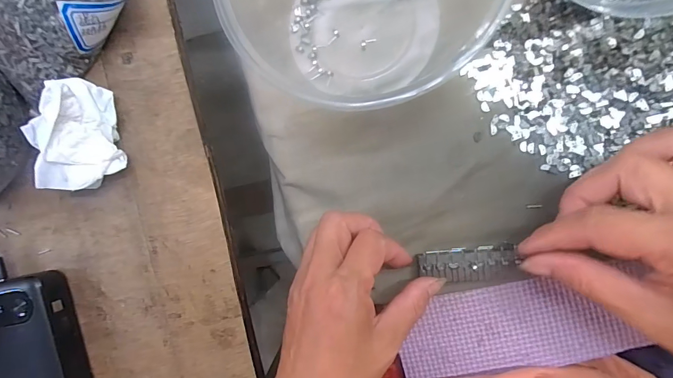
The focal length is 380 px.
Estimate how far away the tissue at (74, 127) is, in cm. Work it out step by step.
Edges: (74, 77), (74, 191)
Actual size ≈ 6.9 cm
Size in the image = 191 − 77 = 114 px
Depth = focal length × actual size / size in the image = 380 × 6.9 / 114 = 23.0 cm
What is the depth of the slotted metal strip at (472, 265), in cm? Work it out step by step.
Edges: (418, 271), (522, 259)
Actual size ≈ 6.8 cm
Size in the image = √((522 − 418)² + (271 − 259)²) = 105 px
Depth = focal length × actual size / size in the image = 380 × 6.8 / 105 = 24.6 cm
